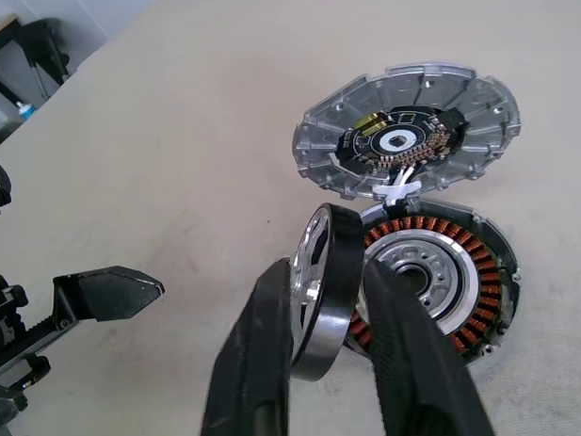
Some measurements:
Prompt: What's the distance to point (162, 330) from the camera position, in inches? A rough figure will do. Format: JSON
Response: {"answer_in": 10}

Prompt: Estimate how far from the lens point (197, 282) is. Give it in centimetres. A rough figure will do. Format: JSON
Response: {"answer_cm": 26}

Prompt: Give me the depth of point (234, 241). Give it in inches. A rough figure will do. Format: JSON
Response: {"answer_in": 11}

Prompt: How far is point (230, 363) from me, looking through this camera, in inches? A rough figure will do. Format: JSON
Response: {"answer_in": 3}

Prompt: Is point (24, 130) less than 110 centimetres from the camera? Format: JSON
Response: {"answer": true}

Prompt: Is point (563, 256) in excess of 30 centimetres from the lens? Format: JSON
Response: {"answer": false}

